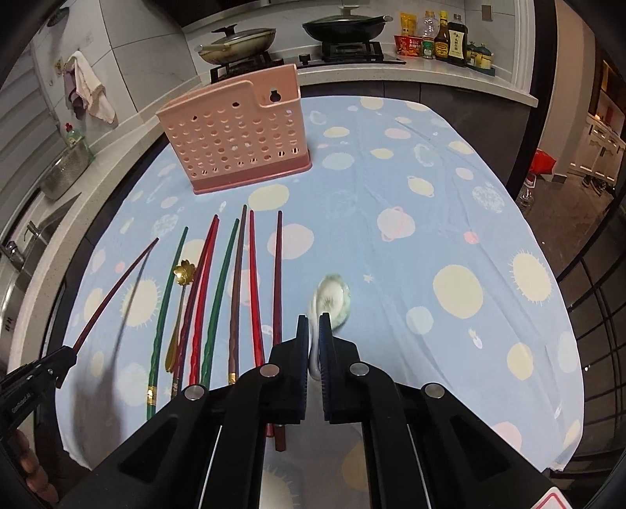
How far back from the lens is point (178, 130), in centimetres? 24.3 cm
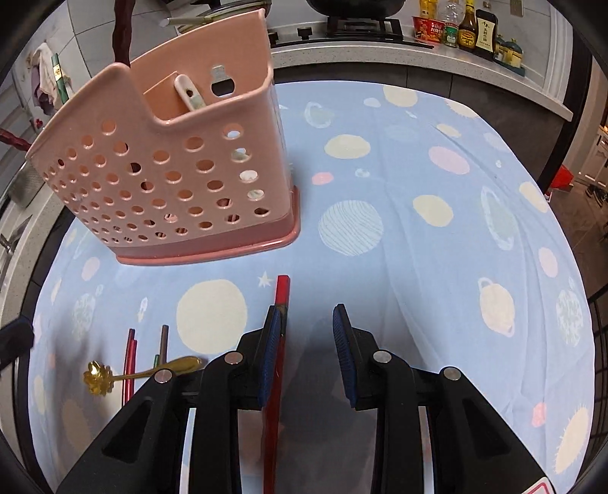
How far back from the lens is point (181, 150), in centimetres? 9.1 cm
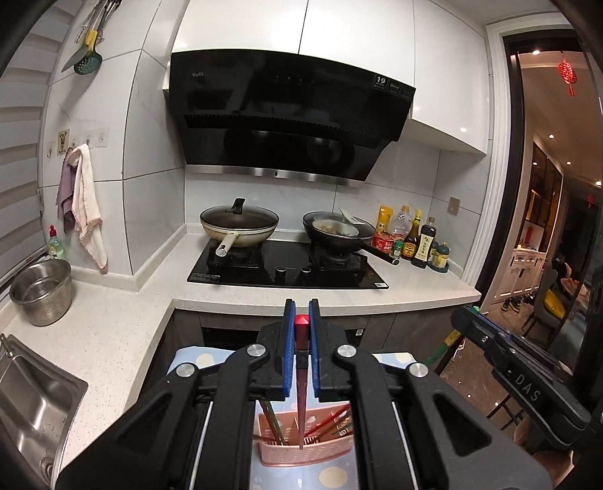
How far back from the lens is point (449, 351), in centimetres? 104.6 cm
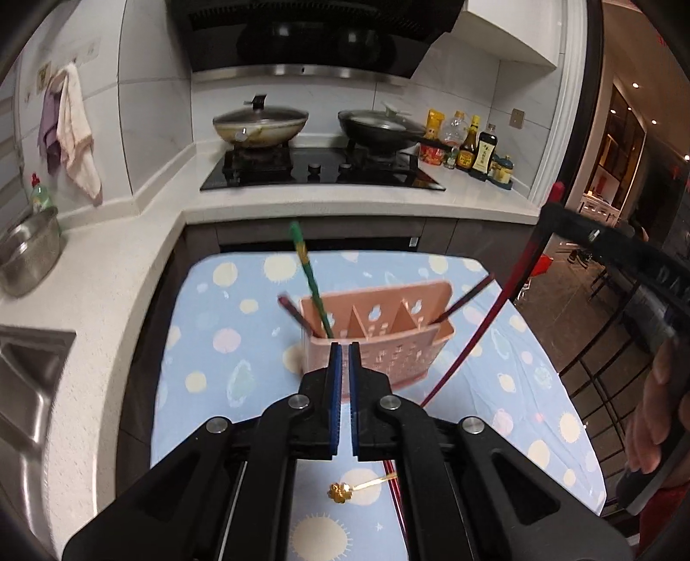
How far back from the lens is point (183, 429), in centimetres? 25.6 cm
